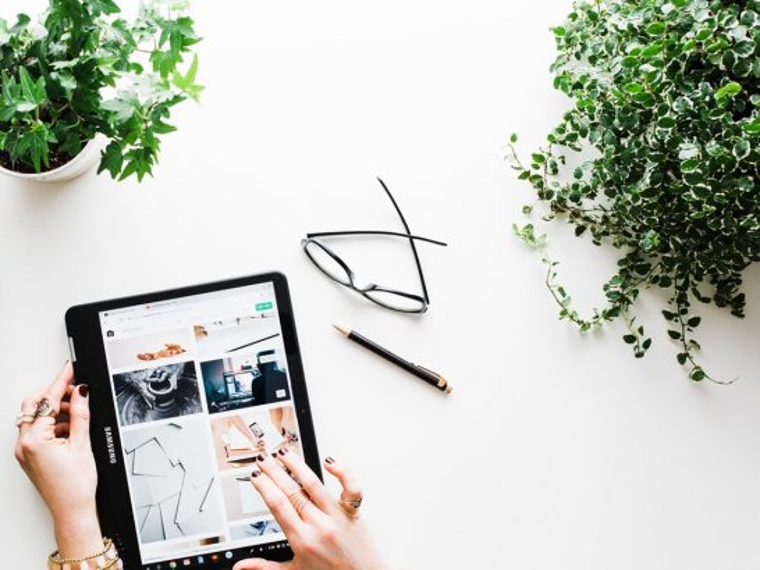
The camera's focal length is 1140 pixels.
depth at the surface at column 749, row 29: 0.979 metres
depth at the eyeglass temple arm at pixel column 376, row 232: 1.152 metres
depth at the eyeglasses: 1.140 metres
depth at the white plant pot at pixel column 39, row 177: 1.084 metres
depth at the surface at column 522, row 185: 1.154 metres
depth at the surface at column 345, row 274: 1.152 metres
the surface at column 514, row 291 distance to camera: 1.151 metres
